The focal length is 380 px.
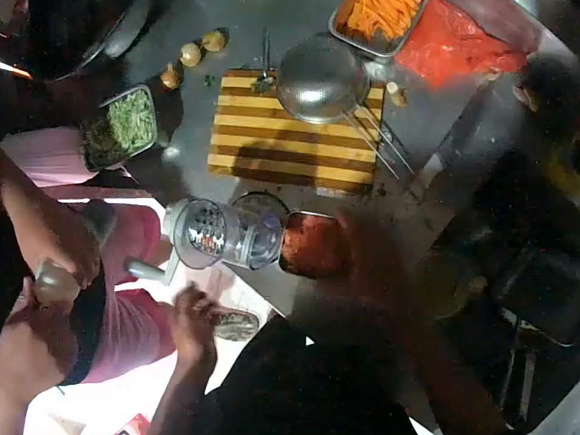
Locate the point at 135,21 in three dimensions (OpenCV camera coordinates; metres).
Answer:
(-0.345, -0.435, 0.700)

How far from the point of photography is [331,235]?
0.586 meters

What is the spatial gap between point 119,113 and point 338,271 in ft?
1.671

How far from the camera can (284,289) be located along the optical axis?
68.0cm

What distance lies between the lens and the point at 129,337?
83.9cm

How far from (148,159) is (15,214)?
317 millimetres

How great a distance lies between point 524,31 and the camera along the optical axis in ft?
1.600

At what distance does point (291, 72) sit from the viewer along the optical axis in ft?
1.994

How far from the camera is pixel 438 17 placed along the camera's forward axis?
551mm

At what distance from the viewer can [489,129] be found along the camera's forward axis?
60.2 centimetres

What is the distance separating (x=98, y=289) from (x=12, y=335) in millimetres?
313

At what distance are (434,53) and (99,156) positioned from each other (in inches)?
25.41

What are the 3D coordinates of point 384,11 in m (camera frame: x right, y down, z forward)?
(0.171, -0.389, 0.613)

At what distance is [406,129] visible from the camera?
626 millimetres

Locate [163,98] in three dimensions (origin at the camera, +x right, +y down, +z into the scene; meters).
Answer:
(-0.260, -0.245, 0.714)

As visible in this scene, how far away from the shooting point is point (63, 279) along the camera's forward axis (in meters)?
0.479
